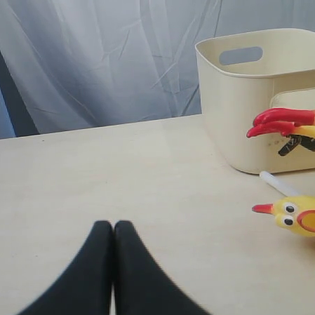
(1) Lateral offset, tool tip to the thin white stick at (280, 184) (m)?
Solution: That's 0.214 m to the right.
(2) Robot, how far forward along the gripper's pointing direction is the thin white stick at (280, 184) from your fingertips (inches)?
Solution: Estimated 11.8 in.
